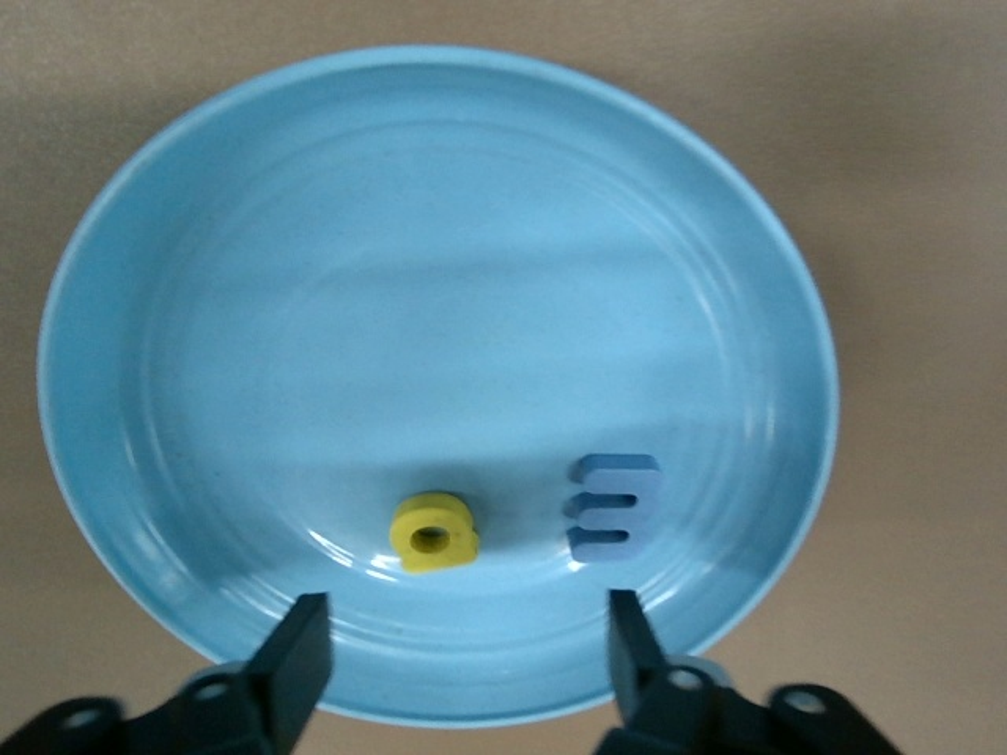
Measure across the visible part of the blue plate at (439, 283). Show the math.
Actual size ≈ 18.6 cm
Opposite edges: (40, 386), (837, 386)
Size in the image = 837 - 40 = 797 px
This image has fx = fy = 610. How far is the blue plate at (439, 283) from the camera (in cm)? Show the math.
Distance = focal length × actual size / size in the image = 610 × 18.6 / 797 = 14.2 cm
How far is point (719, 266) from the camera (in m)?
0.15
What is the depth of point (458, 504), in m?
0.18
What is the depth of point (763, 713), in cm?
10.6
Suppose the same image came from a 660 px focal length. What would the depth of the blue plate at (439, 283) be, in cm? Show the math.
Distance = focal length × actual size / size in the image = 660 × 18.6 / 797 = 15.4 cm
